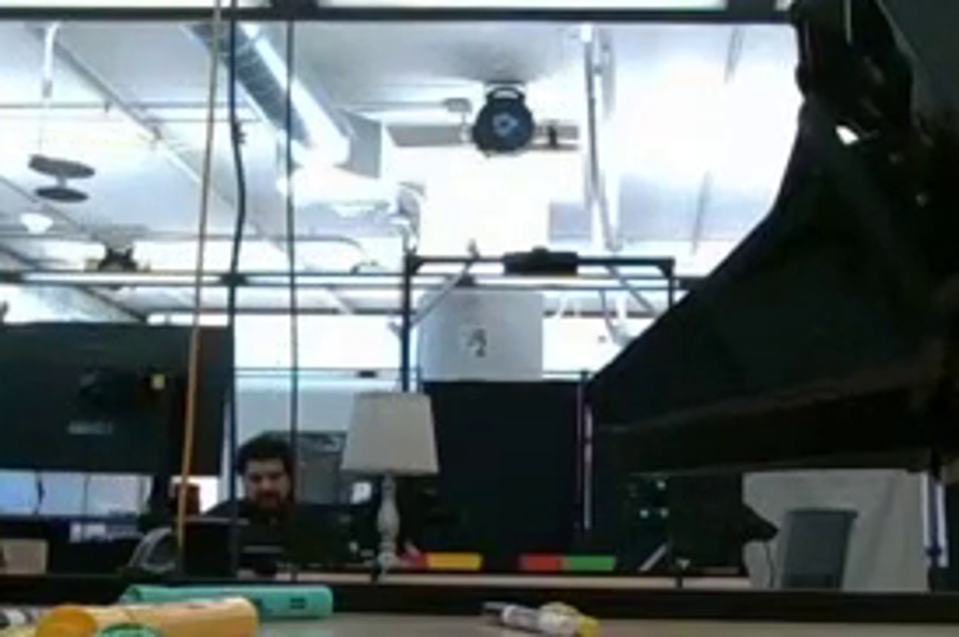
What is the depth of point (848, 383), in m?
0.232
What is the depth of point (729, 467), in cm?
29.0
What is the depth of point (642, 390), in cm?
24.9
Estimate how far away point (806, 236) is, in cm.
24.0
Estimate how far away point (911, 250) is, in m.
0.215
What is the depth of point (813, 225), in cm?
23.8
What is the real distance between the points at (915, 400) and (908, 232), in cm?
8.9
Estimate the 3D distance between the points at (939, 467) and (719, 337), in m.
0.104
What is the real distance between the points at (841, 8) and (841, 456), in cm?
12.3
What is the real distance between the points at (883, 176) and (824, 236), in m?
0.023
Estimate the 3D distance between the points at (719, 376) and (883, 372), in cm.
3.4
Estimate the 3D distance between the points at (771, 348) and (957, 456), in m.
0.099
